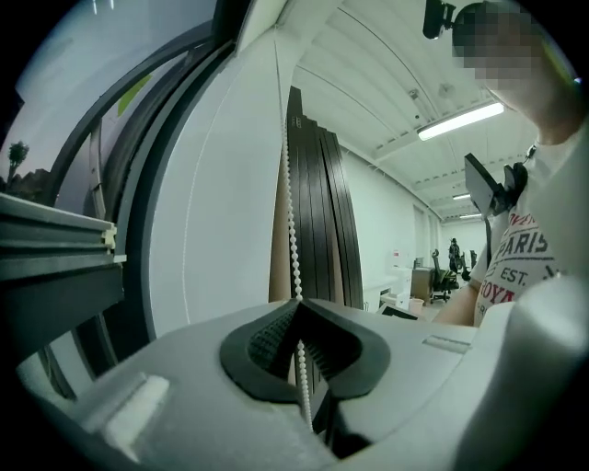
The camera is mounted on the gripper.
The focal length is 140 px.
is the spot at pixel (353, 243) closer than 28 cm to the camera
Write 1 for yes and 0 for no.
0
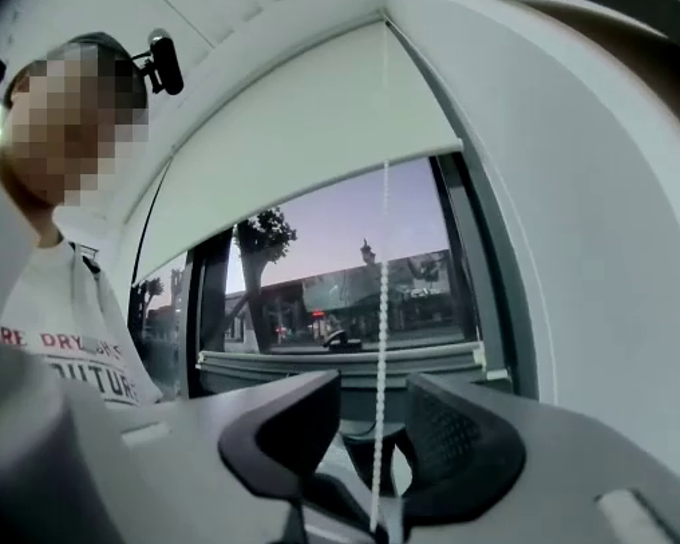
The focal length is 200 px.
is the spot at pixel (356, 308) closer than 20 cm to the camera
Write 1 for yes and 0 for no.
0
